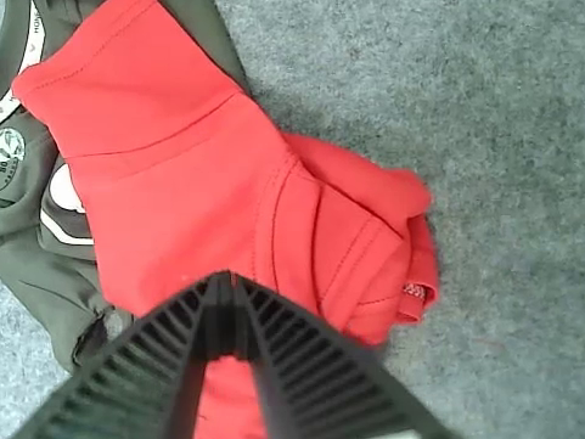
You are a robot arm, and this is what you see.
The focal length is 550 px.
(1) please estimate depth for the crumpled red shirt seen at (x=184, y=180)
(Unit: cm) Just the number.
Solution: 25.1
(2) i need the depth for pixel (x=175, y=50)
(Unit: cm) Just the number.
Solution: 28.9
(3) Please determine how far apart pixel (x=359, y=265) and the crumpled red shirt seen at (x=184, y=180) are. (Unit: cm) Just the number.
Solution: 8.9
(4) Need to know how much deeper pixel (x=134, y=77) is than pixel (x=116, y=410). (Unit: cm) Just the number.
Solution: 20.0
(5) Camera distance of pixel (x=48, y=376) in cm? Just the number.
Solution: 30.6
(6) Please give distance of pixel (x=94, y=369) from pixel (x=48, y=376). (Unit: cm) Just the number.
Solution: 24.4
